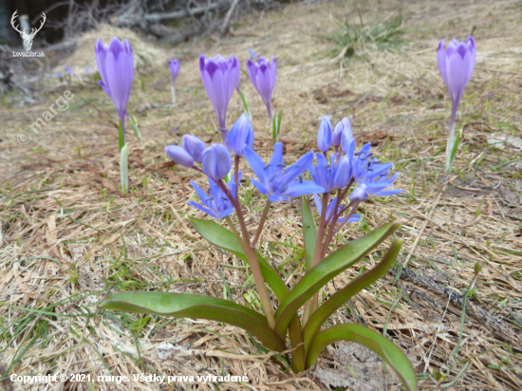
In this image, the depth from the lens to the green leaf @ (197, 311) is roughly 12.9 cm.
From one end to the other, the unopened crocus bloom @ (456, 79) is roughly 8.2 cm.
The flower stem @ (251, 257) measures 0.3 cm across.
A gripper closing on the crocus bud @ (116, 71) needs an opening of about 2.1 cm.
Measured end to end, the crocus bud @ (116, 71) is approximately 5.1 cm.
